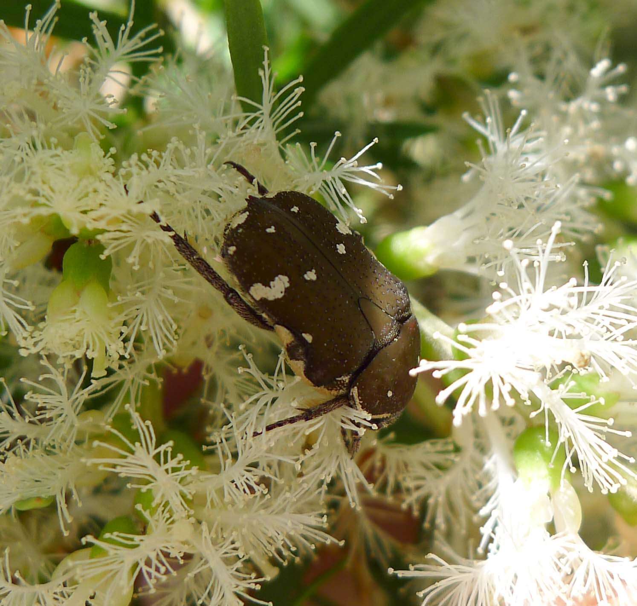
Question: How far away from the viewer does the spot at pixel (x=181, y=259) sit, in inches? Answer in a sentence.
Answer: Seen from the camera, the spot at pixel (x=181, y=259) lies at a depth of 2.1 inches.

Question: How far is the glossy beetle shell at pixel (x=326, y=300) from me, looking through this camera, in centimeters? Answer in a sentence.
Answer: The distance from the camera to the glossy beetle shell at pixel (x=326, y=300) is 5.3 centimeters.

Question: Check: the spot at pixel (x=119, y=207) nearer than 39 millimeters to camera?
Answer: no

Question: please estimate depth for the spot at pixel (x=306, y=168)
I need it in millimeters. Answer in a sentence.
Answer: From the lens, the spot at pixel (x=306, y=168) is about 56 millimeters away.

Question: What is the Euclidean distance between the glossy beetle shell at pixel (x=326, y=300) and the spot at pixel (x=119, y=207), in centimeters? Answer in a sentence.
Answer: The vector from the glossy beetle shell at pixel (x=326, y=300) to the spot at pixel (x=119, y=207) has a length of 1.2 centimeters.

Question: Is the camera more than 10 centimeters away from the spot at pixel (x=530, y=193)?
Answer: no

